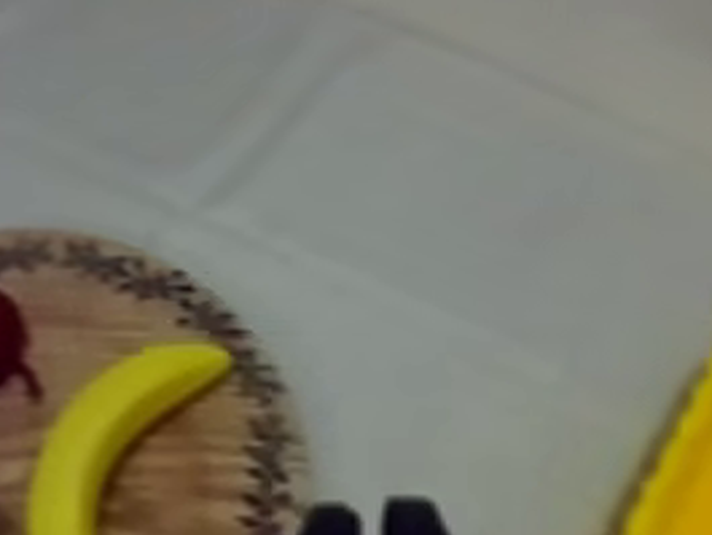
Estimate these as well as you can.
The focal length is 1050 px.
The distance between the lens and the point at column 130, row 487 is 47.0 centimetres.
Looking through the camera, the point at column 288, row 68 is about 64.3 centimetres away.
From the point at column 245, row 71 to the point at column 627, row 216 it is 24.8 centimetres.
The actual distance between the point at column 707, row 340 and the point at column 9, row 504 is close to 37.0 centimetres.
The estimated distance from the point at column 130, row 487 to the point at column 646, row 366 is 26.9 centimetres.
